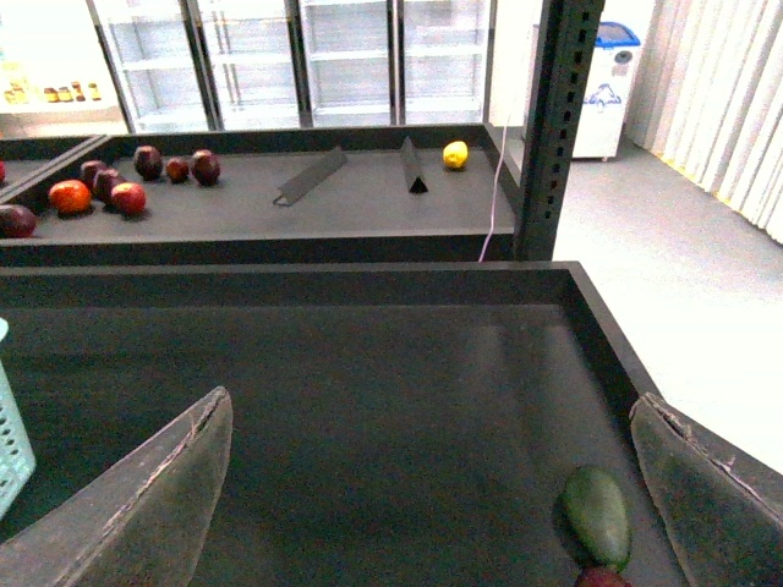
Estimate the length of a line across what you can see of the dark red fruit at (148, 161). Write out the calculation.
Actual size: about 9.4 cm
Edge pixels: (148, 146), (148, 180)
Size in pixels = 180 - 146 = 34 px
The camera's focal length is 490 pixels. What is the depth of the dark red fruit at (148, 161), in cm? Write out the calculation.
Depth = focal length * actual size / size in pixels = 490 * 9.4 / 34 = 135.5 cm
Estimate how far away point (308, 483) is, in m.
0.54
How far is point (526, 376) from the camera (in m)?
0.68
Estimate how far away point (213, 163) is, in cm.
131.2
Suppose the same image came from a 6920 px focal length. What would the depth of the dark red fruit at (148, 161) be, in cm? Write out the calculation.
Depth = focal length * actual size / size in pixels = 6920 * 9.4 / 34 = 1913.2 cm
